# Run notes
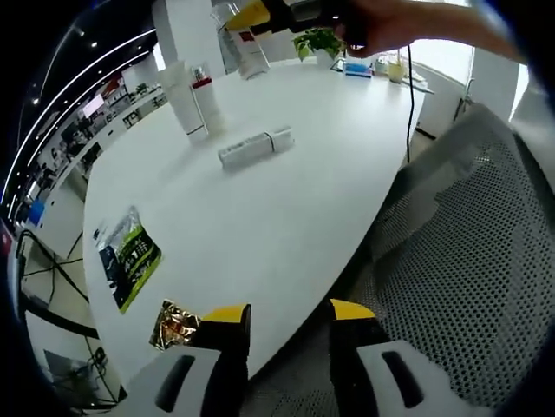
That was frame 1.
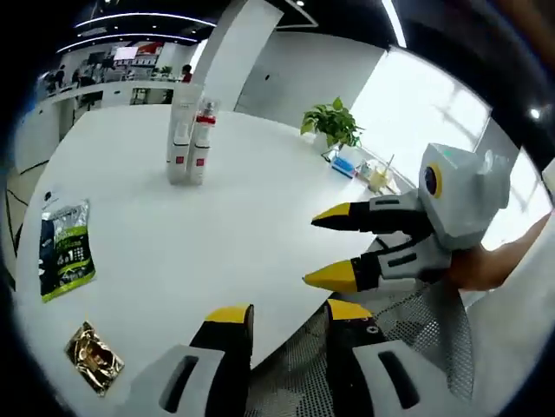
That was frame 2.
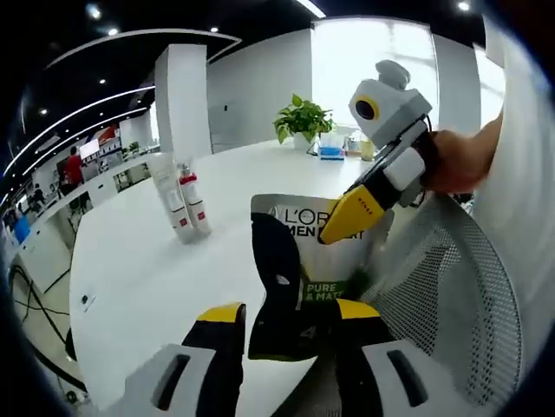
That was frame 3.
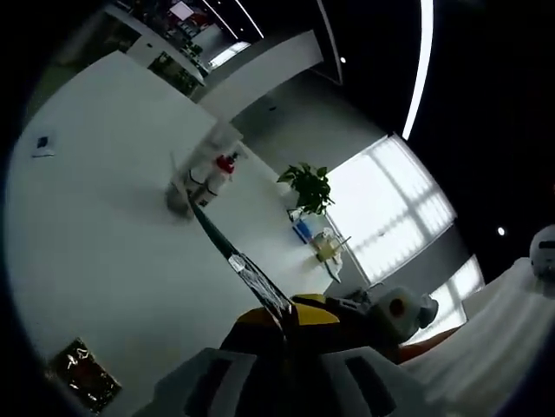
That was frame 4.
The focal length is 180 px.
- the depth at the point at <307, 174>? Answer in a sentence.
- The photo places the point at <307, 174> at a depth of 46.6 inches.
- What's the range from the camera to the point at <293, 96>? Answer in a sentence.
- The point at <293, 96> lies at roughly 112.3 inches from the camera.
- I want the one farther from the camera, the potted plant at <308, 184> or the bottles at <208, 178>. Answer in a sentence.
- When the potted plant at <308, 184> and the bottles at <208, 178> are compared by camera distance, the farther is the potted plant.
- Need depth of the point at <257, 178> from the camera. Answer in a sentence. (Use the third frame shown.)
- In camera coordinates, the point at <257, 178> has a depth of 26.4 inches.
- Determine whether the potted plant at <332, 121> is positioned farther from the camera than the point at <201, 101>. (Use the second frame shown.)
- Yes
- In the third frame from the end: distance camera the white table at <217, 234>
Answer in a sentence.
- Looking through the camera, the white table at <217, 234> is about 10.3 inches away.
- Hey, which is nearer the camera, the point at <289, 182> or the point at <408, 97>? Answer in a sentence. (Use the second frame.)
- Of the point at <289, 182> and the point at <408, 97>, the lower depth value goes to the point at <289, 182>.
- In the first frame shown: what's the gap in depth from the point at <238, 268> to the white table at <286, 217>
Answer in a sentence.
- Along the optical axis, the white table at <286, 217> is offset behind the point at <238, 268> by 1.1 inches.
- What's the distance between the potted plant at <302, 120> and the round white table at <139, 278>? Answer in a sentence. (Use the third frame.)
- Taking depth into account, the potted plant at <302, 120> and the round white table at <139, 278> are 42.3 inches apart.
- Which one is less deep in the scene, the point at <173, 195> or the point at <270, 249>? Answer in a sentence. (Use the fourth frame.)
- Between the point at <173, 195> and the point at <270, 249>, the one more in the foreground is the point at <173, 195>.
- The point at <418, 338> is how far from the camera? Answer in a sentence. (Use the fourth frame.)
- The camera is separated from the point at <418, 338> by 68.4 inches.
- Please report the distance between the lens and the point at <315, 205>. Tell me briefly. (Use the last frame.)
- The point at <315, 205> is at a depth of 47.0 inches.
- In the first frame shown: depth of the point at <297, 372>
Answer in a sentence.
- Relative to the camera, the point at <297, 372> sits at a depth of 4.6 inches.
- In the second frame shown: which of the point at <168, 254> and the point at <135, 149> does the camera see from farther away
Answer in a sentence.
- Checking the point at <168, 254> against the point at <135, 149>, the farther from the camera turns out to be the point at <135, 149>.
